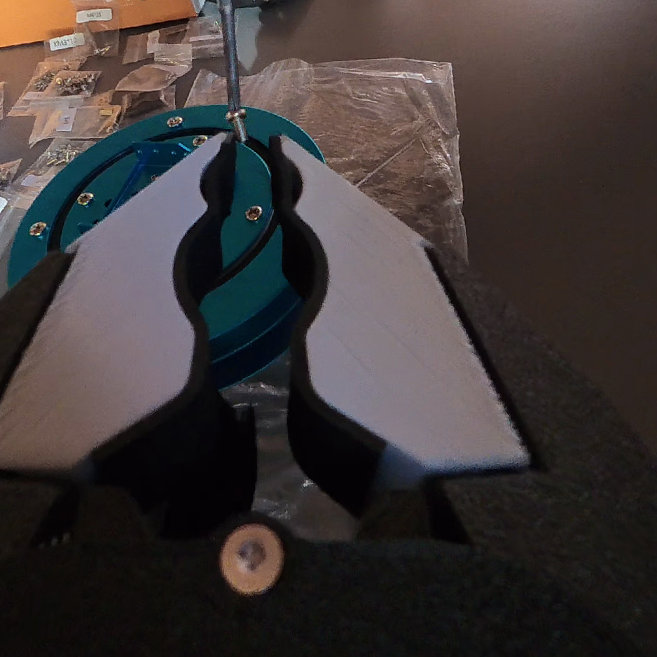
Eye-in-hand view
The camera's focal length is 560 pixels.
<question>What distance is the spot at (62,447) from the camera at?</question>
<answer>6.7 cm.</answer>
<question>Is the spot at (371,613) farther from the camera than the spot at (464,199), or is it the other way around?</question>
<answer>The spot at (464,199).</answer>
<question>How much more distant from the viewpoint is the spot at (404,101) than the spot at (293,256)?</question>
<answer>20.5 cm.</answer>
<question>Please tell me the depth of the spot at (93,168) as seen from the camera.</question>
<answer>21.1 cm.</answer>
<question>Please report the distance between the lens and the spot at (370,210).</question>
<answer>10.5 cm.</answer>
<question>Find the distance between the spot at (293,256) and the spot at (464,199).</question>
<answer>18.7 cm.</answer>
